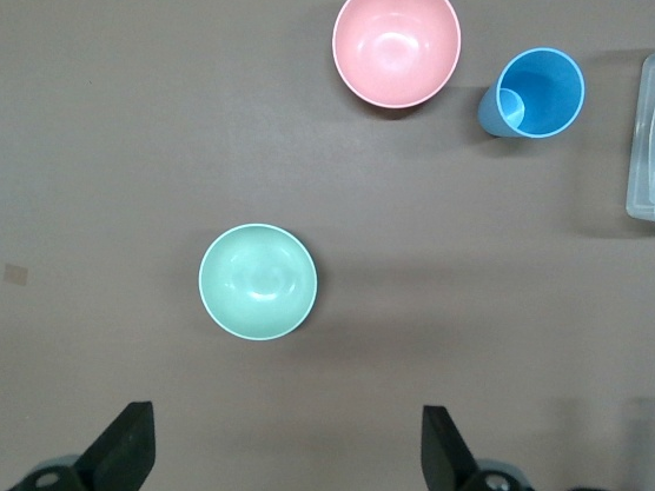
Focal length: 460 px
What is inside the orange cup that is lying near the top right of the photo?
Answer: The cup is blue, and it appears empty.
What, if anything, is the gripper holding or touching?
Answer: The gripper is not holding or touching anything.
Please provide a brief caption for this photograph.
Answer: Colourful tableware on a grey surface
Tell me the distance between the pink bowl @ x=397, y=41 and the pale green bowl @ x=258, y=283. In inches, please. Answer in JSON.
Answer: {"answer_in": 12.8}
